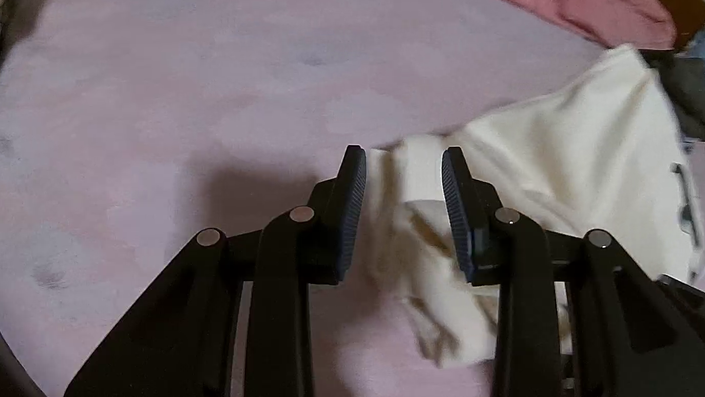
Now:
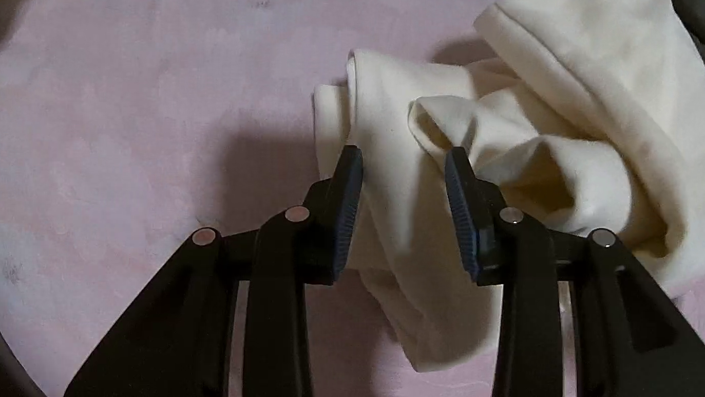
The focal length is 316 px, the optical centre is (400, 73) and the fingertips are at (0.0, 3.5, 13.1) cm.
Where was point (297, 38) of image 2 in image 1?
[342, 92]
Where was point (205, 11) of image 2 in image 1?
[259, 57]
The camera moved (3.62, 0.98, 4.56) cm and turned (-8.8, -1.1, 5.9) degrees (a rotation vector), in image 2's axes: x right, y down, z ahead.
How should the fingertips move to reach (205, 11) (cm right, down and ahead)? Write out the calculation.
In image 1: (259, 57)
Lens distortion: too large to triangulate
Depth ≈ 23.1 cm
Right of the camera ≈ -16.8 cm
Down from the camera ≈ -5.3 cm
Offset = (right, down, depth) − fingertips = (-16.8, -5.3, 23.1) − (0.0, 3.5, 13.1) = (-16.8, -8.8, 10.0) cm
Between the fingers? no
